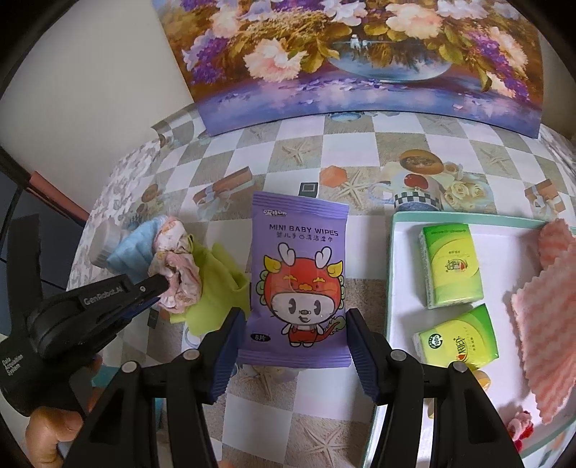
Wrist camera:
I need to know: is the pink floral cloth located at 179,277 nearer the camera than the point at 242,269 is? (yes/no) Yes
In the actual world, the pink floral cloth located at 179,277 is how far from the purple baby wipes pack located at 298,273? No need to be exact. 12 cm
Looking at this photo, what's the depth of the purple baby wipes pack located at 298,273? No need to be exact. 12 cm
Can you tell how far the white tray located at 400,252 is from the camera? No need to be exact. 17 cm
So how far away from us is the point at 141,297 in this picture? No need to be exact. 14 cm
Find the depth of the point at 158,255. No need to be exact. 18 cm
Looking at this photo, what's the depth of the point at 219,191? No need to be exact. 27 cm
